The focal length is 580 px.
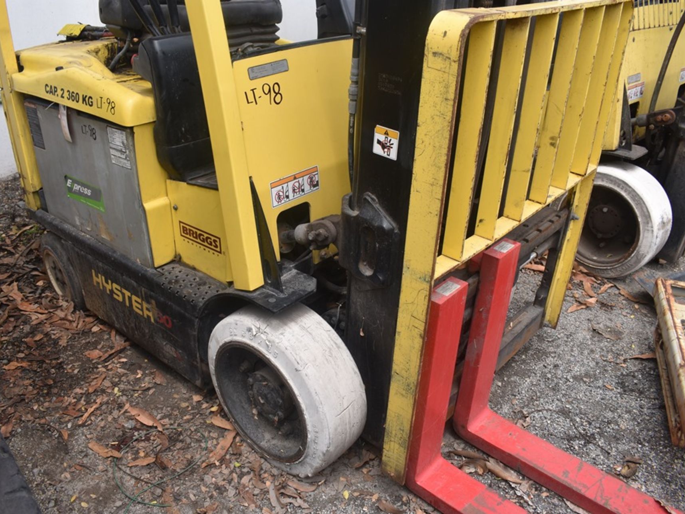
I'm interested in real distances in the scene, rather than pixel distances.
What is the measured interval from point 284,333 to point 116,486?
1.21 m

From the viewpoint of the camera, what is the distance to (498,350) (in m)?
2.98

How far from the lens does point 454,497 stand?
267 centimetres

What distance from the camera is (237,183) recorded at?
235 centimetres

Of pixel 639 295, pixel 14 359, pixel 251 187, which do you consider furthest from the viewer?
pixel 639 295

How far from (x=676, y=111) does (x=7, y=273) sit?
5.46 metres

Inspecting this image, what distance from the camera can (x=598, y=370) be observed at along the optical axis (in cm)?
374

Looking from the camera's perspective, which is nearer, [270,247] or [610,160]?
[270,247]

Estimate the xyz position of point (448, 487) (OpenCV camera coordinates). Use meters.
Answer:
(0.50, 1.07, 2.71)

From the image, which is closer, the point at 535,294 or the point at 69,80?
the point at 69,80

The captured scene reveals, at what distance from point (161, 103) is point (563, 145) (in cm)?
185

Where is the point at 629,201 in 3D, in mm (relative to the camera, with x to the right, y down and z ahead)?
(2204, -429, 4510)

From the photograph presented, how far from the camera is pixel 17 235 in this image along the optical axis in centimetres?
518

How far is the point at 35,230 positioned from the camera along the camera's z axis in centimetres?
521

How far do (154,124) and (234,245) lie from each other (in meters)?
0.75

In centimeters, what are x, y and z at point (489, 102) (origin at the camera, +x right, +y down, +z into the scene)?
(61, -64, 241)

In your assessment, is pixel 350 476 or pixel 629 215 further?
pixel 629 215

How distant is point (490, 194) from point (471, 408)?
1.28 metres

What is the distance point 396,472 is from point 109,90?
2233mm

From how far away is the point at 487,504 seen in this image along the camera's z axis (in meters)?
2.63

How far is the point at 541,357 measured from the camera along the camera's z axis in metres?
3.82

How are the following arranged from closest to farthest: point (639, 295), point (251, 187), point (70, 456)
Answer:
point (251, 187), point (70, 456), point (639, 295)

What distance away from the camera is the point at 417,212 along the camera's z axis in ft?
6.73
